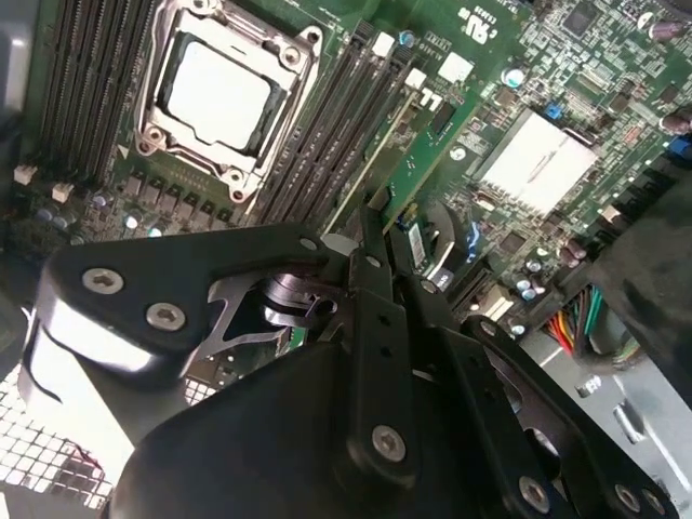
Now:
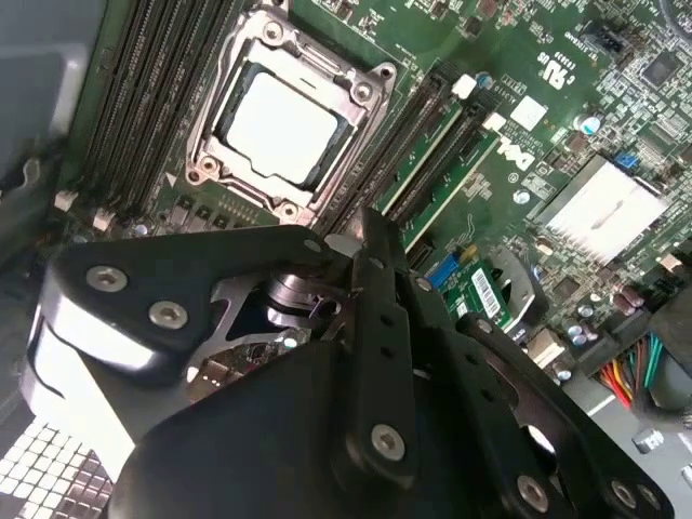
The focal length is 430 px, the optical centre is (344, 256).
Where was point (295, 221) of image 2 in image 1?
[242, 186]
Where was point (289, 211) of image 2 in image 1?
[235, 176]
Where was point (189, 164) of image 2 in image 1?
[138, 136]
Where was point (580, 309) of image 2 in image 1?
[528, 264]
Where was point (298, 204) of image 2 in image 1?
[244, 170]
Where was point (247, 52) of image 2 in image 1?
[178, 23]
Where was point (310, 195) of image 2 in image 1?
[254, 160]
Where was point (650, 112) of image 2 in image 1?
[575, 63]
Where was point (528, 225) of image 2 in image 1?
[467, 181]
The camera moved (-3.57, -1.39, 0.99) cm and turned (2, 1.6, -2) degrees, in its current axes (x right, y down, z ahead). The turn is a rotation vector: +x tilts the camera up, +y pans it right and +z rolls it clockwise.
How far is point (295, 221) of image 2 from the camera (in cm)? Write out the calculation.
In image 1: (242, 186)
Lens distortion: small
Without the rotation = (242, 186) rotated by (-2, -1.6, 2) degrees = (232, 197)
Disparity in x = 232 − 295 = -63 px
Pixels from centre = 232 − 344 = -112 px
Depth = (focal length × move right − pixels from centre × move ahead) / disparity = (430 × (-3.57) − (-112) × 0.99) / (-63) = (-1535.1 − (-110.88)) / (-63) = -1424.22 / (-63) = 22.6 cm
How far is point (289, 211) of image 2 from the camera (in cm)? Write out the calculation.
In image 1: (235, 176)
Lens distortion: small
Without the rotation = (235, 176) rotated by (-2, -1.6, 2) degrees = (225, 187)
Disparity in x = 225 − 289 = -64 px
Pixels from centre = 225 − 344 = -119 px
Depth = (focal length × move right − pixels from centre × move ahead) / disparity = (430 × (-3.57) − (-119) × 0.99) / (-64) = (-1535.1 − (-117.81)) / (-64) = -1417.29 / (-64) = 22.1 cm
